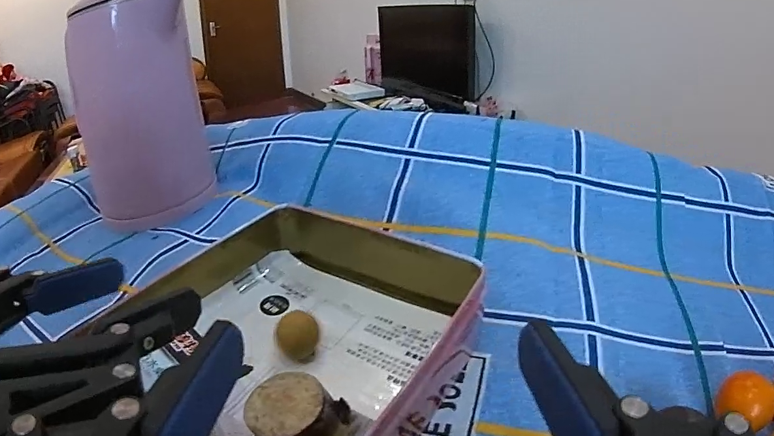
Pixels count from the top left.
Treating the image as a 2D array with row 0 at the bottom, is the lilac kettle in a higher-numbered row than the small yellow fruit at (297, 333)?
A) no
B) yes
Answer: B)
Which would take more copies to span the length of a table: the small yellow fruit at (297, 333) or the lilac kettle?
A) the small yellow fruit
B) the lilac kettle
Answer: A)
Shifting the lilac kettle which way, left or right in the camera view, would widen the horizontal gap between it and the small yellow fruit at (297, 333)?
A) left
B) right
Answer: A)
Viewing this photo the right way up, on which side of the lilac kettle does the small yellow fruit at (297, 333) appear: right or left?
A) left
B) right
Answer: B)
